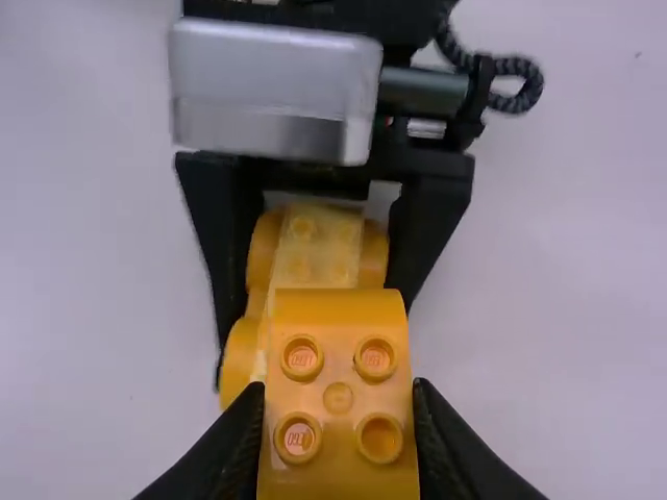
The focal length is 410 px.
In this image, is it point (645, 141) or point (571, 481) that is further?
point (645, 141)

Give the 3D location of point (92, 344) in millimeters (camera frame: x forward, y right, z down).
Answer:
(169, -101, 37)

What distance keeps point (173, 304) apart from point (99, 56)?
172mm

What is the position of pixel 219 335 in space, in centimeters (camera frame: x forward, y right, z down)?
(15.4, -4.4, 3.1)

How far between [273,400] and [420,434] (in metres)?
0.03

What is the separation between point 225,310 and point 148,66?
18.1 centimetres

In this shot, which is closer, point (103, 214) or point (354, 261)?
point (354, 261)

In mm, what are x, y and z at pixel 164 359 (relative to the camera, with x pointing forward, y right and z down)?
(169, -71, 44)

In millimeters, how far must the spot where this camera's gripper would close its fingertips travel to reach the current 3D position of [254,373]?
32

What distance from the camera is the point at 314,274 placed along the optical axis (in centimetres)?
13.5

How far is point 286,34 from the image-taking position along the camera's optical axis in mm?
79

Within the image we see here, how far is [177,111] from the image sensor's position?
9.2cm

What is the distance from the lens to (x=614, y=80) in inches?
11.18

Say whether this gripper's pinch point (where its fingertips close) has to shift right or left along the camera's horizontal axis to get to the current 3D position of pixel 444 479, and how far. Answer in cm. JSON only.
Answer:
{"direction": "right", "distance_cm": 1.7}

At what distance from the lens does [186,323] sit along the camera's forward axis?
0.18m

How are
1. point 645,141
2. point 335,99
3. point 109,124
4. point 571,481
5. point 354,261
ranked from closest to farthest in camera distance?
point 335,99 → point 354,261 → point 571,481 → point 109,124 → point 645,141

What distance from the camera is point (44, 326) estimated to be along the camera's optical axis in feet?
0.56

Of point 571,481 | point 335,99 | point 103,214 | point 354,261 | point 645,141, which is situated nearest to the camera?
point 335,99

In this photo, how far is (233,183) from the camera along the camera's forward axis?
0.14 m

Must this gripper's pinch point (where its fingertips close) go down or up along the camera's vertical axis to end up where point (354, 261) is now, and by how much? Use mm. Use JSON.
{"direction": "up", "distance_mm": 32}

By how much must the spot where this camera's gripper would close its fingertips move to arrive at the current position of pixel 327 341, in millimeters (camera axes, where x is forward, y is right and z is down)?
(-7, -2, -16)

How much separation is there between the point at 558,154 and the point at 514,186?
0.04 meters

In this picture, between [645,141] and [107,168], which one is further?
[645,141]

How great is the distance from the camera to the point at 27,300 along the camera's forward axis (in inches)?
6.88

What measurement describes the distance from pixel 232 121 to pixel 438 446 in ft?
0.25

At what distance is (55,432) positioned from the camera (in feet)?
0.50

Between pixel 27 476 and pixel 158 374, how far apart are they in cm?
5.4
